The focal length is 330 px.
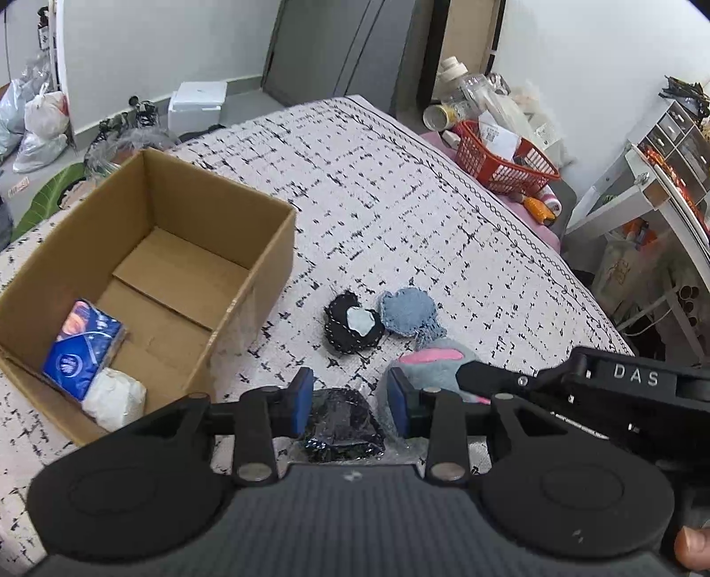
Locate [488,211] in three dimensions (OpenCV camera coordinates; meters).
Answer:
(0.202, -0.125, 0.447)

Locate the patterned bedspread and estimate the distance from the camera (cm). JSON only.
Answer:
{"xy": [422, 213], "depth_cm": 39.7}

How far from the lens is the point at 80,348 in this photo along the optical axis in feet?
0.59

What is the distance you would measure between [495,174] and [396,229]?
255 mm

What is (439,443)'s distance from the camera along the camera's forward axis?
7.0 centimetres

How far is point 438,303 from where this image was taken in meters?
0.34

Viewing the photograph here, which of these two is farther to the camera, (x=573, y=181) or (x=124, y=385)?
(x=573, y=181)

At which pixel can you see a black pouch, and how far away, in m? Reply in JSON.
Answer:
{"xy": [353, 328], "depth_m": 0.275}

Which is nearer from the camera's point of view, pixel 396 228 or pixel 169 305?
pixel 169 305

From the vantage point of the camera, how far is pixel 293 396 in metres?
0.10

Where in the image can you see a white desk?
(657, 195)

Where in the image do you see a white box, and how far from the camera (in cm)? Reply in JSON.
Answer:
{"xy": [198, 104], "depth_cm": 91.4}

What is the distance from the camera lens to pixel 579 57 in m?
0.54

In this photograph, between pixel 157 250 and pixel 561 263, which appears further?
pixel 561 263

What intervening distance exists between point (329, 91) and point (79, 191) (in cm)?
99.2

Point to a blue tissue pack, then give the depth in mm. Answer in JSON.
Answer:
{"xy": [82, 348], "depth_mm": 181}

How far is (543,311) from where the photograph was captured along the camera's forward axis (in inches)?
14.75

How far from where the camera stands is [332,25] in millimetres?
937

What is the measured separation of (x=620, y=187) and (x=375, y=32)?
91.8 cm

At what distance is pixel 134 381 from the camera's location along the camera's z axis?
0.19 m

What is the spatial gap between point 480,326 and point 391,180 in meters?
0.22

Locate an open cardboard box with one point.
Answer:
(266,248)

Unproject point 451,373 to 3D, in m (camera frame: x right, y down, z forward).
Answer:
(0.064, 0.049, 0.200)
